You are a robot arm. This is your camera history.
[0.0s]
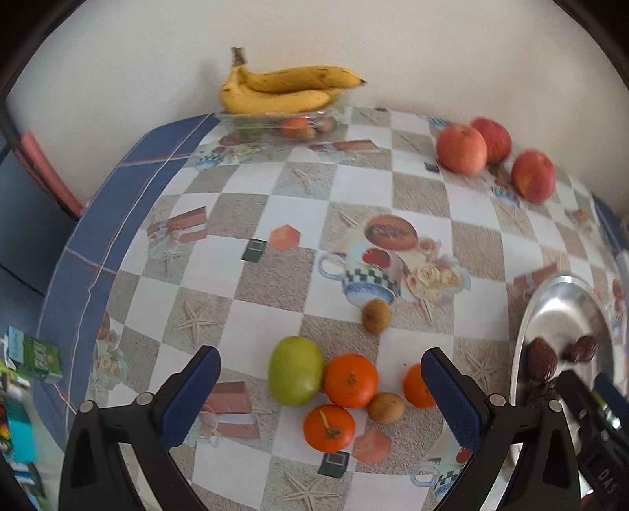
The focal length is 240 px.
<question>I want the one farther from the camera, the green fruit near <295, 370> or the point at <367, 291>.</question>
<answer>the point at <367, 291></answer>
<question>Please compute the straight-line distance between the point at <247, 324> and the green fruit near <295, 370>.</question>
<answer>0.072 meters</answer>
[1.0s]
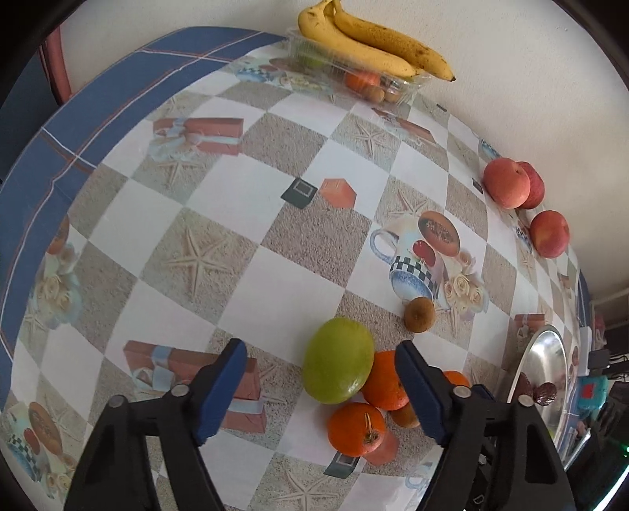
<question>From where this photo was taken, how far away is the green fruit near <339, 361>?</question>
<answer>0.119 meters</answer>
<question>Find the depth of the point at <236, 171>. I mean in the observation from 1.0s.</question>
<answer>0.168 meters</answer>
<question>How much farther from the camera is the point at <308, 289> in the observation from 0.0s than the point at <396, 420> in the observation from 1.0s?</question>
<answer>0.070 meters</answer>
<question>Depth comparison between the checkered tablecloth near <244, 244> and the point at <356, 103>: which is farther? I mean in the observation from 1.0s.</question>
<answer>the point at <356, 103></answer>
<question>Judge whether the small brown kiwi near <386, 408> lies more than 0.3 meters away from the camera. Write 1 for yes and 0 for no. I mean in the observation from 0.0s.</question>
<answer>0</answer>
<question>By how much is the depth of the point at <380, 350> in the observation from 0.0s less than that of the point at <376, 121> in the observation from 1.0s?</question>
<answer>0.045 meters</answer>
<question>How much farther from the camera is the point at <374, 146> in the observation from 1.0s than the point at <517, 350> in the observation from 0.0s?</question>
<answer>0.075 meters</answer>
